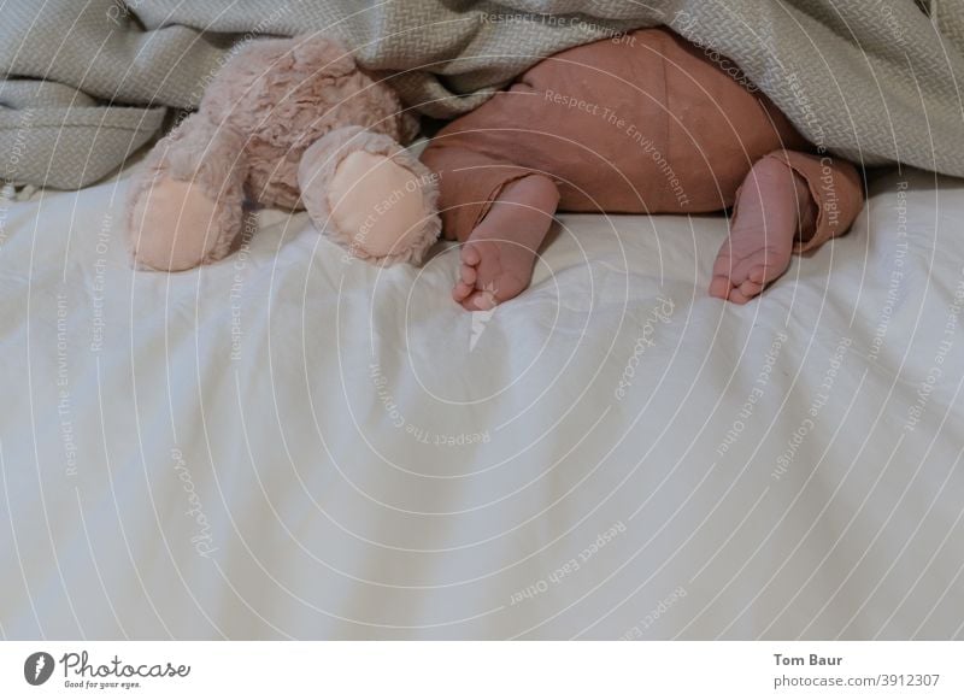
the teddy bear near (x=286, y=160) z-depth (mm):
958
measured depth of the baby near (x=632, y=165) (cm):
97
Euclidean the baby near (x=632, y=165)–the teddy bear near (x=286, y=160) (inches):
9
